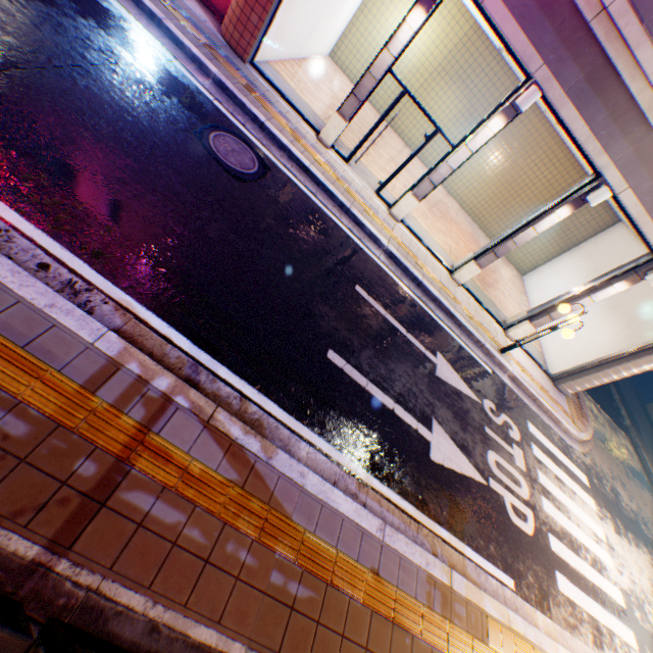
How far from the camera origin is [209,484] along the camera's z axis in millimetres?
3273

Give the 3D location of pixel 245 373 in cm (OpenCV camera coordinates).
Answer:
(-109, 64, 438)

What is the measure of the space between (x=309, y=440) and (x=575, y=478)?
975cm

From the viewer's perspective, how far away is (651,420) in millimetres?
21500

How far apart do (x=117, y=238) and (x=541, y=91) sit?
8877 mm

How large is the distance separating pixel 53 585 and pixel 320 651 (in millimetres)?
2481

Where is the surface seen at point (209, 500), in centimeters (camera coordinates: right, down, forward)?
(-115, 171, 321)

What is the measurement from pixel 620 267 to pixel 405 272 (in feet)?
20.6

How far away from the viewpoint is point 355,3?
11.9 m

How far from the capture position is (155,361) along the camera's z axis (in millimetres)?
3520

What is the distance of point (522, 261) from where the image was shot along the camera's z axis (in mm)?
16750

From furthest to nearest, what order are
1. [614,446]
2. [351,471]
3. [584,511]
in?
1. [614,446]
2. [584,511]
3. [351,471]

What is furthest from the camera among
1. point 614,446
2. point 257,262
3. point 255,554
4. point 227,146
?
point 614,446

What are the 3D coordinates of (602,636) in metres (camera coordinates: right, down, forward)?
(5.69, 6.38, 6.73)

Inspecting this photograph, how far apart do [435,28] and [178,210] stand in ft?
44.6

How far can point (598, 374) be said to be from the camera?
36.1 ft

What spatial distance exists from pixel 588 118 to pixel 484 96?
764 cm

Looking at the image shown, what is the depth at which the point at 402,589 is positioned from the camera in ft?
13.4

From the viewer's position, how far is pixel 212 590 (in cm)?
290

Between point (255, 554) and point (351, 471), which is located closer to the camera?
point (255, 554)

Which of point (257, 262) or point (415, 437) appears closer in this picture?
point (257, 262)

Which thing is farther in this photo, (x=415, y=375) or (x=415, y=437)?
(x=415, y=375)

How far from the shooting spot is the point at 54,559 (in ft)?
7.88
